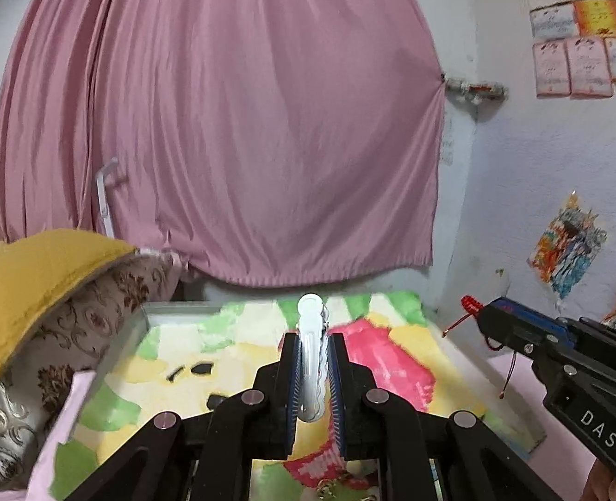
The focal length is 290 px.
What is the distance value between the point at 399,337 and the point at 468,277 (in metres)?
1.222

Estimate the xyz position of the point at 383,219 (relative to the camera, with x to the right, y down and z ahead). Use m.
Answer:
(0.341, -0.142, 1.259)

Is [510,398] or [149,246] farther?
[149,246]

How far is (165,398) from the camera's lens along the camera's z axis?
19.7 centimetres

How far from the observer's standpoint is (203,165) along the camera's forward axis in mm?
1100

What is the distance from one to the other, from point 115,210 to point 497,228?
174.6 cm

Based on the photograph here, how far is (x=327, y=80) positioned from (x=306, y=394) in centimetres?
117.6

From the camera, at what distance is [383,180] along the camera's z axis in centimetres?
121.2

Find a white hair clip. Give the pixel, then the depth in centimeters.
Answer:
(311, 317), 13.0 centimeters

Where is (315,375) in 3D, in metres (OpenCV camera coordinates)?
(0.003, 0.052, 0.111)

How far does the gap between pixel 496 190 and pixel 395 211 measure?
52.0 cm

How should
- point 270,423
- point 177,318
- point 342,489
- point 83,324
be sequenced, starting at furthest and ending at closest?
point 83,324, point 177,318, point 342,489, point 270,423

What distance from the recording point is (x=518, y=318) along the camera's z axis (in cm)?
12.4

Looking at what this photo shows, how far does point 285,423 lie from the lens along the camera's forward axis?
66 millimetres

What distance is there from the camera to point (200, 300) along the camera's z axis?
4.226ft

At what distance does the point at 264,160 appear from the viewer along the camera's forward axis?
110.8 centimetres

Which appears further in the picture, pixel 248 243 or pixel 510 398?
pixel 248 243

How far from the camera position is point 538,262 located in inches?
33.59
